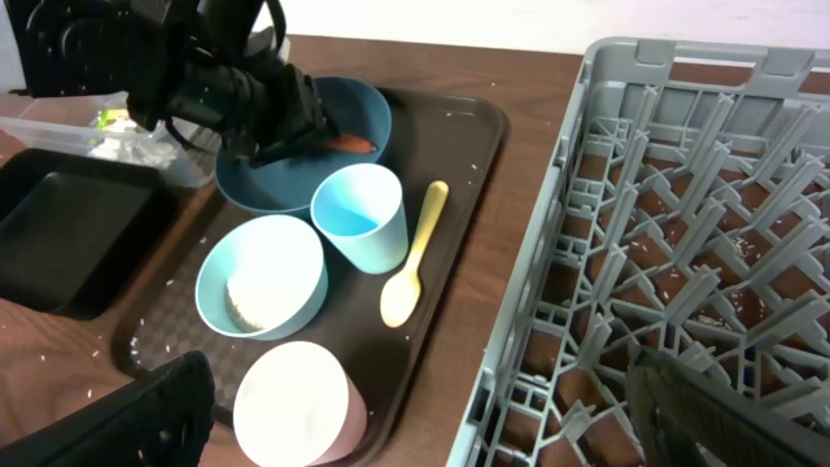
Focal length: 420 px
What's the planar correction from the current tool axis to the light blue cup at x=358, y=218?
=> left 51 millimetres, down 81 millimetres
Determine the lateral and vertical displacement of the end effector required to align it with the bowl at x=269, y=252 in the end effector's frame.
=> left 140 millimetres, down 118 millimetres
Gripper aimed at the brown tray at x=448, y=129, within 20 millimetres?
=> no
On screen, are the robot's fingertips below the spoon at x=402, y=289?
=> yes
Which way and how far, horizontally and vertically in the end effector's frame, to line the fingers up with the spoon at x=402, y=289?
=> left 9 millimetres, down 134 millimetres
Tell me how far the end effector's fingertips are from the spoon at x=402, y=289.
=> 286 millimetres
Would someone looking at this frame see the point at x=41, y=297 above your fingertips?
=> yes
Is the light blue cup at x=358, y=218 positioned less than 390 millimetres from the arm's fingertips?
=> yes
